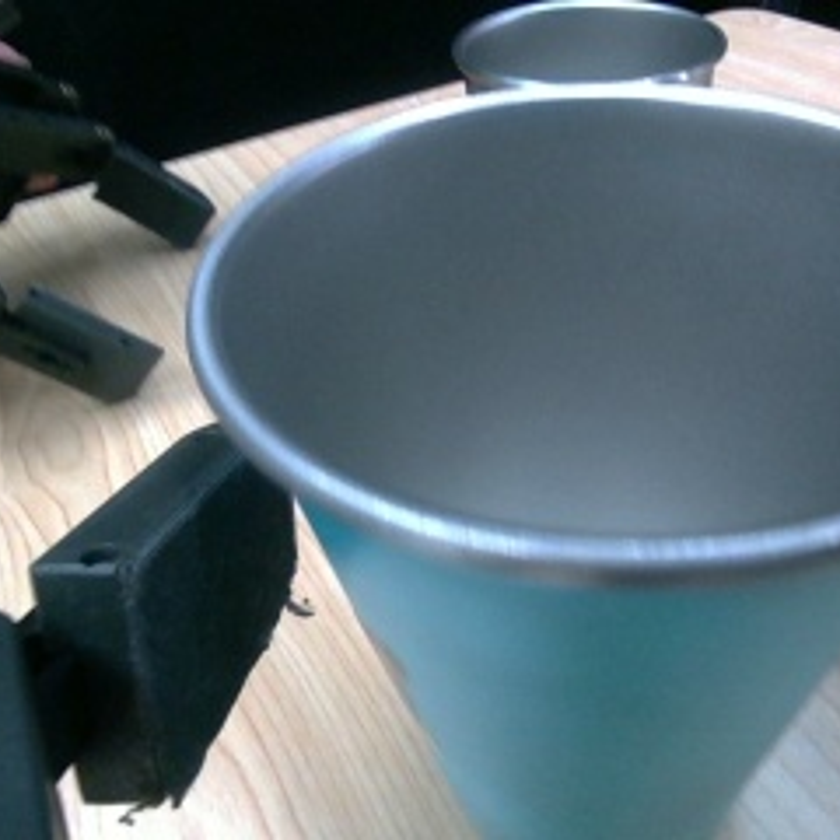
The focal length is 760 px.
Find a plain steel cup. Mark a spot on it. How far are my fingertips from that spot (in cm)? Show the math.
Where the fingertips would meet: at (576, 463), depth ≈ 11.2 cm
Plain steel cup: at (589, 43), depth ≈ 25.0 cm
Forward = object depth - fingertip depth = 25.0 - 11.2 = 13.8 cm
Right of the fingertips ≈ 1.5 cm
Down from the fingertips ≈ -13.0 cm
Distance = √(forward² + right² + down²) = √(13.8² + 1.5² + (-13.0)²) = 19.0 cm
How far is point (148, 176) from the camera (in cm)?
29.0
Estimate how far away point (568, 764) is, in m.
0.08
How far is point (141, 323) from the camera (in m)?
0.27
